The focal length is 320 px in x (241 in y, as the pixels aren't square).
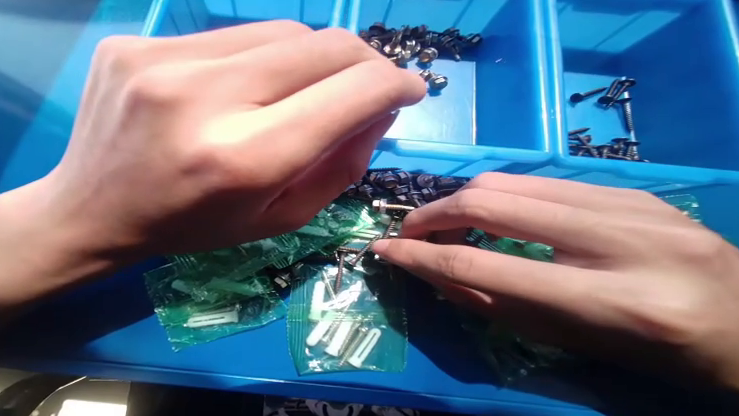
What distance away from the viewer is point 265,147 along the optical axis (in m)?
0.06

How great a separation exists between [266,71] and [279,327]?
0.15m

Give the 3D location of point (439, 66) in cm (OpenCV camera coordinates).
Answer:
(4.3, -12.3, 21.9)

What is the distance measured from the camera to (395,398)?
165 mm

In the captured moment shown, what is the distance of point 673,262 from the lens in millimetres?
106

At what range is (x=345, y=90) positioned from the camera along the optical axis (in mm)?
73

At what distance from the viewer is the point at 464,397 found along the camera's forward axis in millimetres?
174

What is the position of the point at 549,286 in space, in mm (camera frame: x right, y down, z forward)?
(51, 30, 108)

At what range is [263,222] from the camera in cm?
10.2

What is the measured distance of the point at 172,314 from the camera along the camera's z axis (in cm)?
14.1

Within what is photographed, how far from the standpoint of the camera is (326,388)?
0.512 feet

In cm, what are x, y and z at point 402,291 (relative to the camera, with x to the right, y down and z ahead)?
(1.6, 5.9, 17.7)

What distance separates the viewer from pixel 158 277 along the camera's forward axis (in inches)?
5.44
